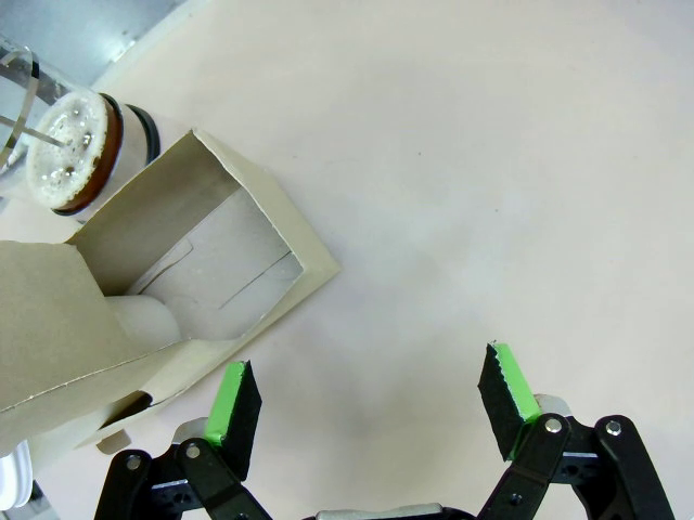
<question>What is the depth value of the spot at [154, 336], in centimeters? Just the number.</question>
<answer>22.2</answer>
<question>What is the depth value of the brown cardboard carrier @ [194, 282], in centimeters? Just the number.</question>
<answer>25.6</answer>
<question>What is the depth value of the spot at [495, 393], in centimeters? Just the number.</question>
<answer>12.0</answer>
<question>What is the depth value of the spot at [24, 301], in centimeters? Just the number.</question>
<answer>11.4</answer>
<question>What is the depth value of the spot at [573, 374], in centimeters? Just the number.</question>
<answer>21.8</answer>
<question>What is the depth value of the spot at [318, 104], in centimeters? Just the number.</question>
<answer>25.1</answer>
